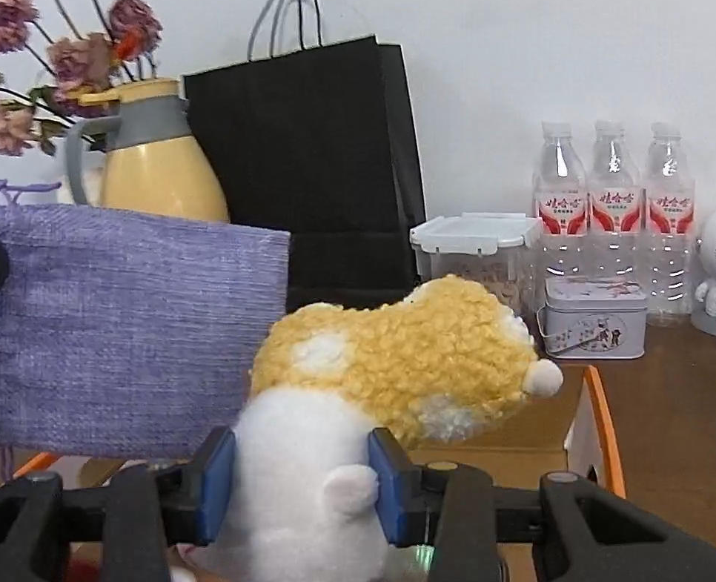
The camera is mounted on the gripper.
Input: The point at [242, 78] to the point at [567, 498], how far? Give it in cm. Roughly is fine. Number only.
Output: 58
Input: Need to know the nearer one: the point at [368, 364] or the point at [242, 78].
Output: point at [368, 364]
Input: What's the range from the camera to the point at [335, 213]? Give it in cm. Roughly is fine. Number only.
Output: 58
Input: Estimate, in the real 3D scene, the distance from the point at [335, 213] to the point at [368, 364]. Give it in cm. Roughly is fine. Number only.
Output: 44
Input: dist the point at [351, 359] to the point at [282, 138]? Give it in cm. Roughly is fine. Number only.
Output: 47
